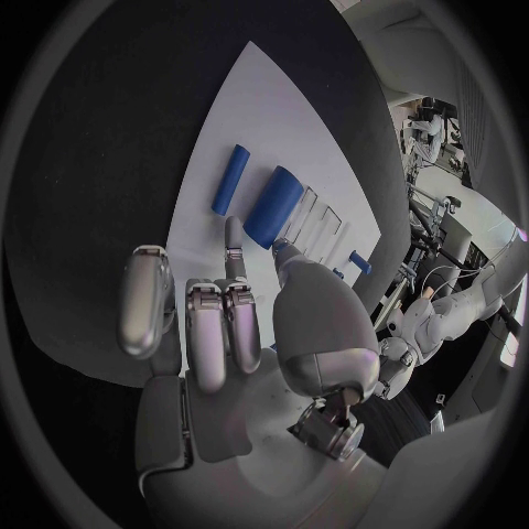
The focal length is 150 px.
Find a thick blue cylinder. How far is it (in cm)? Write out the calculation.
Position in the image: (272, 207)
Opposite edges: (258, 198), (288, 216)
Size in the image = √((288 − 258)² + (216 − 198)²) = 35 px
True size ≈ 3.1 cm
Distance = focal length × true size / size in the image = 150 × 3.1 / 35 = 13.3 cm
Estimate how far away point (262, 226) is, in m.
0.132
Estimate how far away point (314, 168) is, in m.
0.154
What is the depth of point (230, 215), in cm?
14.4
